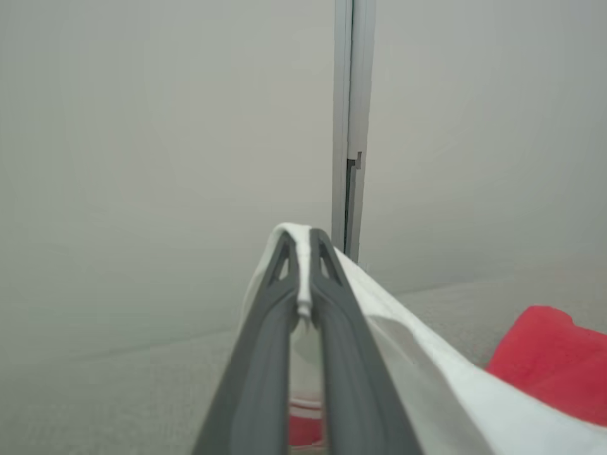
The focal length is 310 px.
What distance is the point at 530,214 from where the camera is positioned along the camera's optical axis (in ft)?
2.418

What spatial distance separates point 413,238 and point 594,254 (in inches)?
24.62

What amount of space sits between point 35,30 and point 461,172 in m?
0.760

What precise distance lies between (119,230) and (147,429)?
37.9 cm

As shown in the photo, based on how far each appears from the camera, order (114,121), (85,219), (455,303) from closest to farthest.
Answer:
(455,303), (114,121), (85,219)

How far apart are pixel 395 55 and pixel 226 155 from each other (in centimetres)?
33.8

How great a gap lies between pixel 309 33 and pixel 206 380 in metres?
0.499

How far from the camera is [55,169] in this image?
1.555 ft

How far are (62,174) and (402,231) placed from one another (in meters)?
0.632

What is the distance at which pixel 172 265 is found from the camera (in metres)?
0.581

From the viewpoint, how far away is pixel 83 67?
0.430 m

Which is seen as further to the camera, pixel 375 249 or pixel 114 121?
pixel 375 249

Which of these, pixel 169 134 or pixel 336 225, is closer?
pixel 169 134

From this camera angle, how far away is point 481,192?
0.678 metres

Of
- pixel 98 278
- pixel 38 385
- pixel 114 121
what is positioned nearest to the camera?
pixel 38 385

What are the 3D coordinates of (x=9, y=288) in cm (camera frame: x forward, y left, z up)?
(53.0, 51.2, -10.6)

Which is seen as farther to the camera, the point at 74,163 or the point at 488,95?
the point at 488,95

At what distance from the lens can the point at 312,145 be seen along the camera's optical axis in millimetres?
551

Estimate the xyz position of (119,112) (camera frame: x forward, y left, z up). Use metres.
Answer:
(0.463, 0.279, 0.175)

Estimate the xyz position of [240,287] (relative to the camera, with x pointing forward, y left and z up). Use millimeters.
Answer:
(633, 127, -122)

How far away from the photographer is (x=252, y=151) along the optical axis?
0.532 m

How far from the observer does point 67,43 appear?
0.414 m

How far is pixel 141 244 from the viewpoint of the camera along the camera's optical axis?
1.815 ft
